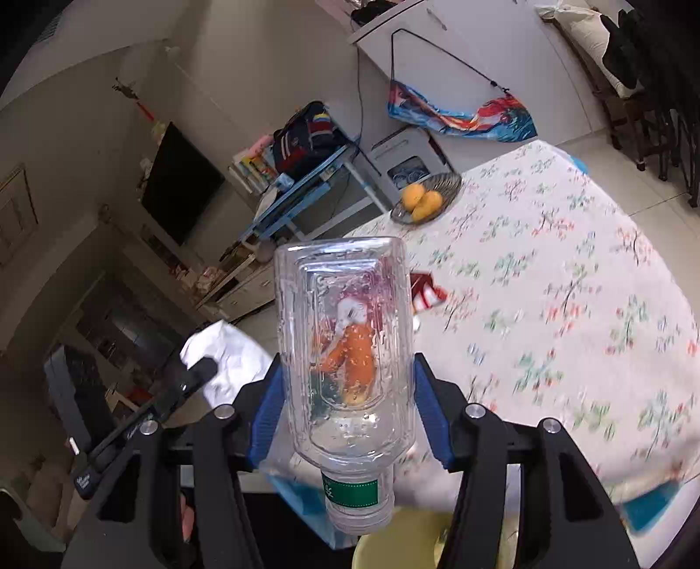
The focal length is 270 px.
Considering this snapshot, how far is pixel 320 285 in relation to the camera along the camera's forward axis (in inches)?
3.92

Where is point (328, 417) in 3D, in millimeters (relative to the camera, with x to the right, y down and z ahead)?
(-9, 50, 101)

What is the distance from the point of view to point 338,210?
5.405ft

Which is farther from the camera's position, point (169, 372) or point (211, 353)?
point (169, 372)

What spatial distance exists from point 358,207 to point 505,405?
1.412 meters

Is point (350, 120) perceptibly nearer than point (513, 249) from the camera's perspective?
No

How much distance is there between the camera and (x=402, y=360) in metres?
0.107

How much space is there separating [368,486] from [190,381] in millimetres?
158

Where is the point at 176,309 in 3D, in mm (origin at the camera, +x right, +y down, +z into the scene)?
(-2775, 248, 3635)

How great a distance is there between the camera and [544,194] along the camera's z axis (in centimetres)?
25.5

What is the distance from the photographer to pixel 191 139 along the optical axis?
151.0cm

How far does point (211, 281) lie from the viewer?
2244 mm

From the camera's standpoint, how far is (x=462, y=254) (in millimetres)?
301

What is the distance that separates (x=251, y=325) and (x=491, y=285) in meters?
2.146

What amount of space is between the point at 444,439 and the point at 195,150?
2.182 metres

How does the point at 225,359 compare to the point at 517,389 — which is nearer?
the point at 517,389

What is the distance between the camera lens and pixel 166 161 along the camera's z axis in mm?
1645

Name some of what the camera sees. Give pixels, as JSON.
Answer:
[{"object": "clear plastic bottle", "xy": [348, 350]}]
